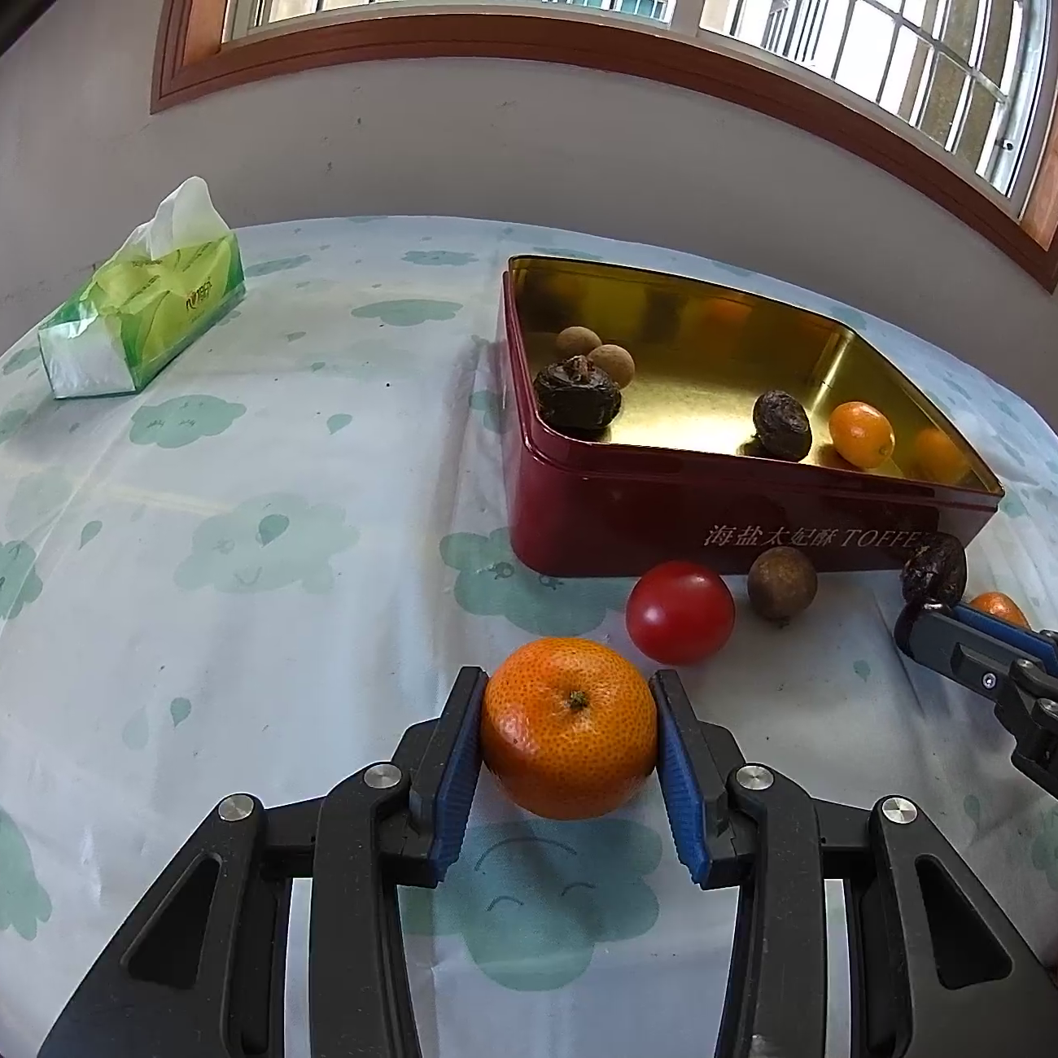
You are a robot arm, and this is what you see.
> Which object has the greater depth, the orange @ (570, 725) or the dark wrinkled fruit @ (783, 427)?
dark wrinkled fruit
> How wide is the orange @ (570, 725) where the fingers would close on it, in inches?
1.4
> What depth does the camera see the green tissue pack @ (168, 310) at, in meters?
0.191
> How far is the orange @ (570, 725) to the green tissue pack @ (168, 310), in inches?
11.8
